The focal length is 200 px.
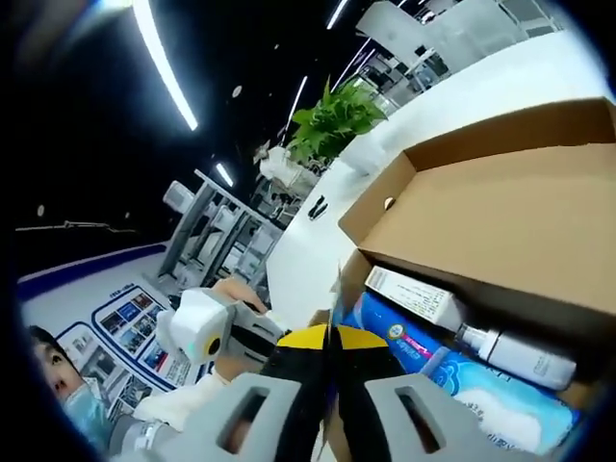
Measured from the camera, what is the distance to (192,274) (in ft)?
6.673

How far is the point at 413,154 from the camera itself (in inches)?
9.89

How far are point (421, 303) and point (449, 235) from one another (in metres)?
0.059

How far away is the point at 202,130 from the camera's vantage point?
2.464 metres

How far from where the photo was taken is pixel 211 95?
79.24 inches

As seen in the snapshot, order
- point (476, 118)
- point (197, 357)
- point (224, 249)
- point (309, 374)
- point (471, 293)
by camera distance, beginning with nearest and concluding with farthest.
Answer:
point (309, 374) → point (471, 293) → point (197, 357) → point (476, 118) → point (224, 249)

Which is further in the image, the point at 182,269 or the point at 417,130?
the point at 182,269

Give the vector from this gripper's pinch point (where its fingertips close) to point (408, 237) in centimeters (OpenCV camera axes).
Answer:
(6.7, -5.3, 5.0)

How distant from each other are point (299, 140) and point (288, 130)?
5.323 m

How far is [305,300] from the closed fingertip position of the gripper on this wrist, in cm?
41.1

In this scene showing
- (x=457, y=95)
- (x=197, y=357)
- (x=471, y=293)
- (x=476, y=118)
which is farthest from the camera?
(x=457, y=95)

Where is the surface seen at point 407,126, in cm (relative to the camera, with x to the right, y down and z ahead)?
(31.9, -41.7, 65.4)

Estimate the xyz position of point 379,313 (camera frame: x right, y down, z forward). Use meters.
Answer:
(0.057, 0.081, 0.193)

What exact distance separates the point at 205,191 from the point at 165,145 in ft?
3.340

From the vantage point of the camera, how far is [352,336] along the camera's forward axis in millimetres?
95

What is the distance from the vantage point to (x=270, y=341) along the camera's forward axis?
0.673 ft

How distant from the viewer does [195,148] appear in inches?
103.55

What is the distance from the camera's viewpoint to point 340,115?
558mm

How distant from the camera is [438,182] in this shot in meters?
0.204

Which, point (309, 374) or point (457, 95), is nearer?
point (309, 374)

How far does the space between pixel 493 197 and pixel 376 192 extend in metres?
0.155

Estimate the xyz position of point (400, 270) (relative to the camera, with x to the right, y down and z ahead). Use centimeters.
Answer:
(7.8, 3.7, 19.5)

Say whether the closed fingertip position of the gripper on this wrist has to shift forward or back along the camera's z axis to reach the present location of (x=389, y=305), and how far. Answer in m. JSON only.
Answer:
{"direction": "forward", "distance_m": 0.067}

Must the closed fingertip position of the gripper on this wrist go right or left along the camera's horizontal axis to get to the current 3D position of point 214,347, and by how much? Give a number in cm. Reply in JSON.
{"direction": "left", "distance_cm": 12.3}

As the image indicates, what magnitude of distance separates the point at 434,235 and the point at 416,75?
13.655 ft

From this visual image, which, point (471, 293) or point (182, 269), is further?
point (182, 269)

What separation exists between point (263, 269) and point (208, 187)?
3.850 feet
